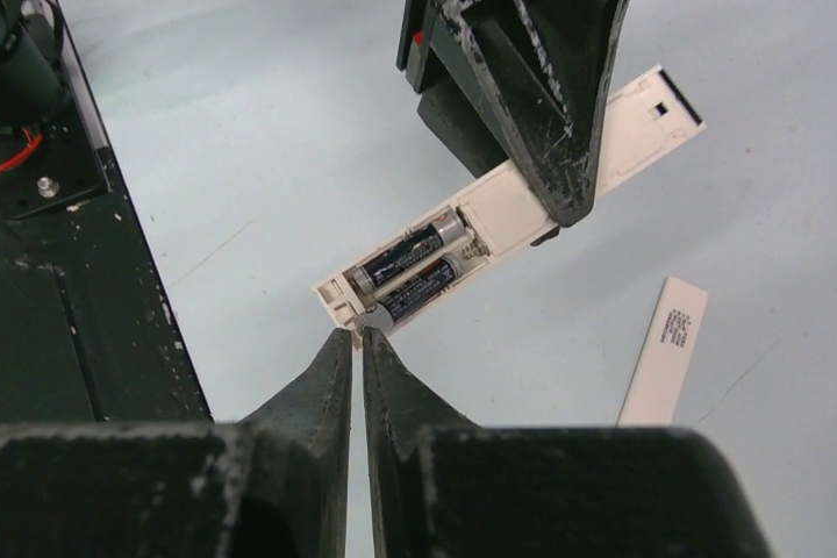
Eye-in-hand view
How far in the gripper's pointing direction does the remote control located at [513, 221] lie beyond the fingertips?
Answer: about 43 mm
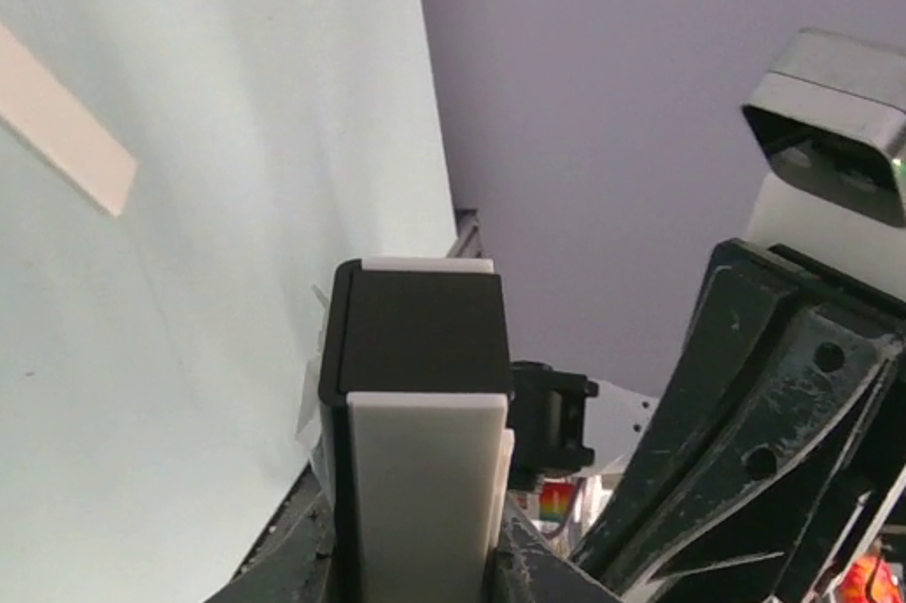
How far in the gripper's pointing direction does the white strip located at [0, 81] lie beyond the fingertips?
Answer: about 165 mm
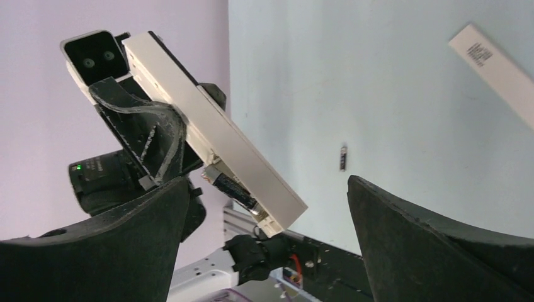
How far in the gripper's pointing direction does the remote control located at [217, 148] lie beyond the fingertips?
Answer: about 19 mm
